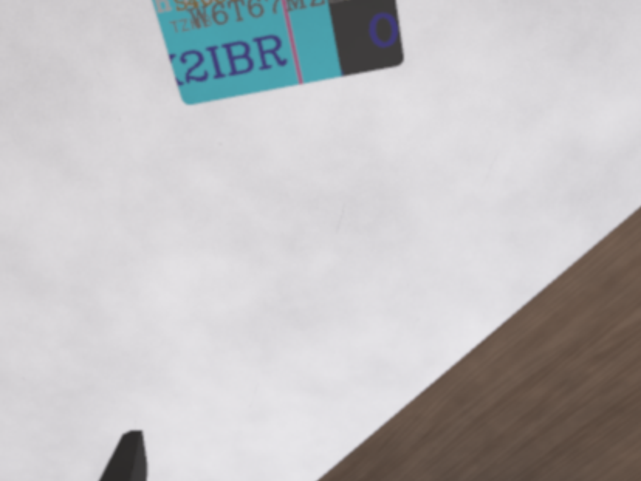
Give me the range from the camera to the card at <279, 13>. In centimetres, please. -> 31.6 cm
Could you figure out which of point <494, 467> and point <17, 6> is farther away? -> point <494, 467>
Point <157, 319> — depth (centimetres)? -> 39.2 cm
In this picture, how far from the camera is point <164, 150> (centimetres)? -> 34.6 cm
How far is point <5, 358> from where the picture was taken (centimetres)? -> 40.2 cm
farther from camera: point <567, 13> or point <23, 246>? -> point <23, 246>
